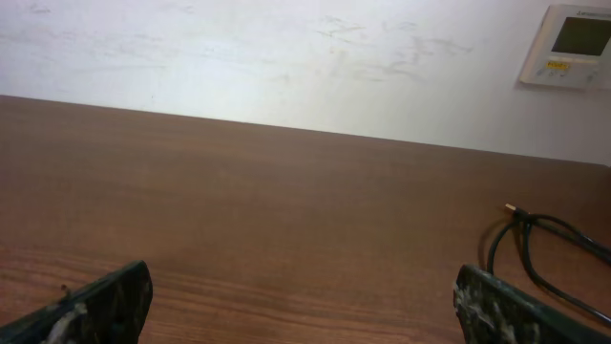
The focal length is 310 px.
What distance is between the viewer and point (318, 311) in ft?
0.908

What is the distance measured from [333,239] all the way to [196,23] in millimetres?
447

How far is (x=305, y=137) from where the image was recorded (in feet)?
1.960

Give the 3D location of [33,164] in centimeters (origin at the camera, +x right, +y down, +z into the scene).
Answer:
(-38.0, -0.8, 43.4)

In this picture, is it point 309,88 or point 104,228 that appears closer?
point 104,228

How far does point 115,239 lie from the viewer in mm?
327

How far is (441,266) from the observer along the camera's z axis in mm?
337

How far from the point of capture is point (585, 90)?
1.792ft

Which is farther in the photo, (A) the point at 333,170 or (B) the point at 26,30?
(B) the point at 26,30

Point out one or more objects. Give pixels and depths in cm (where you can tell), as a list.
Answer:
- small white wall panel (571, 46): 50.8 cm
- cables (549, 222)

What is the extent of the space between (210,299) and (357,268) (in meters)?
0.149

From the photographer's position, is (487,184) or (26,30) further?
(26,30)

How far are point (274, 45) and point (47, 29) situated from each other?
424 millimetres

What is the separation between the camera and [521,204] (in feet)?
1.504

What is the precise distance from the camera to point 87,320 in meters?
0.068

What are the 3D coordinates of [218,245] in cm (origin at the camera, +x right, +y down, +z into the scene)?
(-9.2, 8.0, 33.4)

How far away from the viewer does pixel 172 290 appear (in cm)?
28.1

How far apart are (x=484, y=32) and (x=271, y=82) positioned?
37.7 centimetres
